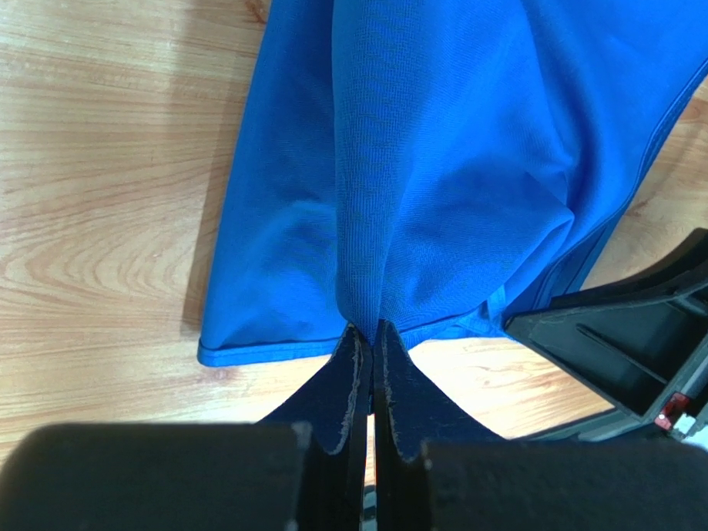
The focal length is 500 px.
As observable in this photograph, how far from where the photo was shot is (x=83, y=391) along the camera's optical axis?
0.623 feet

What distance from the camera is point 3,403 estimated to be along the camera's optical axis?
7.00 inches

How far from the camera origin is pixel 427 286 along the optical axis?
19.9cm

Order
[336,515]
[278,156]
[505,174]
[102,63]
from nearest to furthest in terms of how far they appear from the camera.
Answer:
[336,515]
[102,63]
[278,156]
[505,174]

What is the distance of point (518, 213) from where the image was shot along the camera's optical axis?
0.739 feet

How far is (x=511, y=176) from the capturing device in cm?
22.2

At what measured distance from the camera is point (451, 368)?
299mm

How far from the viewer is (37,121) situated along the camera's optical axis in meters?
0.14

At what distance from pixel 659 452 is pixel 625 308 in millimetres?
241

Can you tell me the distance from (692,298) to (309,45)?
208 mm

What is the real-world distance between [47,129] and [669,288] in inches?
10.33

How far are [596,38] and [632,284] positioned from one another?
12.8cm

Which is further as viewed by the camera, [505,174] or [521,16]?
[505,174]

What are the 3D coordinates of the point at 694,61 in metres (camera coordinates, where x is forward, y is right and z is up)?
(0.250, 0.177, 0.106)

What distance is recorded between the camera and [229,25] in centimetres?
14.9

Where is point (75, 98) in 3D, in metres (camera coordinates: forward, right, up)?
(0.141, -0.077, 0.046)

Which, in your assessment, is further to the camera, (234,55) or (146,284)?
(146,284)

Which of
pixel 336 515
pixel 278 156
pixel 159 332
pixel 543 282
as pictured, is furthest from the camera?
pixel 543 282

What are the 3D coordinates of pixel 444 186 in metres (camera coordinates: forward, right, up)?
(0.200, 0.036, 0.032)

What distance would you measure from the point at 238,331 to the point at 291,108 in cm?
9.0

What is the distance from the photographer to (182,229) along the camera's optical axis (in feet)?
0.58

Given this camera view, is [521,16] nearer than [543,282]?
Yes

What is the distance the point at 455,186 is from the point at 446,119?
0.03 m
